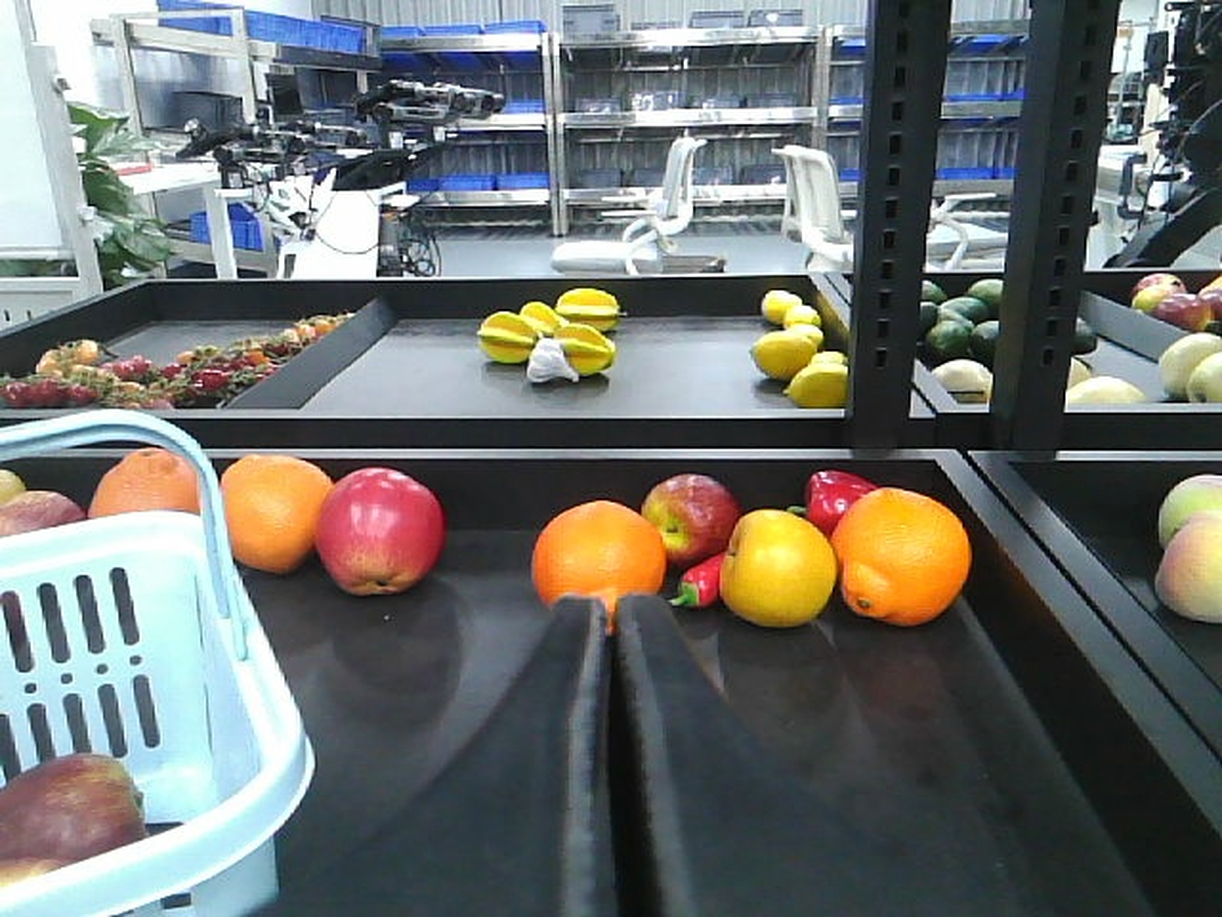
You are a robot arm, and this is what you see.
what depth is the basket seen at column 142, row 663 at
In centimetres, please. 51
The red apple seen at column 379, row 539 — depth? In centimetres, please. 69
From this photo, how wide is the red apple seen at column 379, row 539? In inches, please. 4
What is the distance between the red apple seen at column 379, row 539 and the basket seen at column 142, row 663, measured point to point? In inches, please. 8
